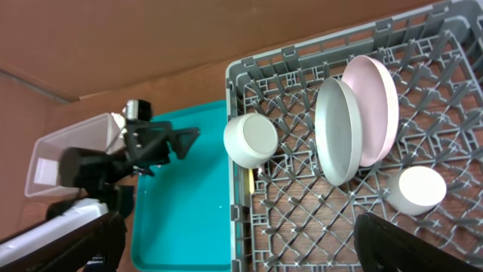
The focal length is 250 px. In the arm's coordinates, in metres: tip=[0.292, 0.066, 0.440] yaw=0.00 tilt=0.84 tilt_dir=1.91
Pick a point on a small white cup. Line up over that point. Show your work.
Small white cup: pixel (250, 137)
Spot straight below the gripper: (316, 224)
Gap right in the image ≈ -0.103 m
Gap up in the image ≈ 0.161 m
Image right, in the arm's axes = (cos(yaw), sin(yaw)) = (cos(0.00), sin(0.00)) = (1.000, 0.000)
Image up, in the arm's axes = (-sin(yaw), cos(yaw)) = (0.000, 1.000)
Move = gap right × image right + gap up × image up = -0.103 × (1.000, 0.000) + 0.161 × (0.000, 1.000) = (-0.103, 0.161) m
New position = tip + move = (0.292, 0.066) + (-0.103, 0.161) = (0.189, 0.227) m
Length of the move = √((-0.103)² + 0.161²) = 0.191 m
Lined up before moving (within 0.02 m)? 0.191 ≥ 0.02, so no
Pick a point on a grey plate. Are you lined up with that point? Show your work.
Grey plate: pixel (337, 114)
Spot straight below the gripper: (316, 224)
Gap right in the image ≈ 0.059 m
Gap up in the image ≈ 0.185 m
Image right, in the arm's axes = (cos(yaw), sin(yaw)) = (cos(0.00), sin(0.00)) = (1.000, 0.000)
Image up, in the arm's axes = (-sin(yaw), cos(yaw)) = (0.000, 1.000)
Move = gap right × image right + gap up × image up = 0.059 × (1.000, 0.000) + 0.185 × (0.000, 1.000) = (0.059, 0.185) m
New position = tip + move = (0.292, 0.066) + (0.059, 0.185) = (0.351, 0.251) m
Length of the move = √(0.059² + 0.185²) = 0.194 m
Lined up (within 0.02 m)? 0.194 ≥ 0.02, so no
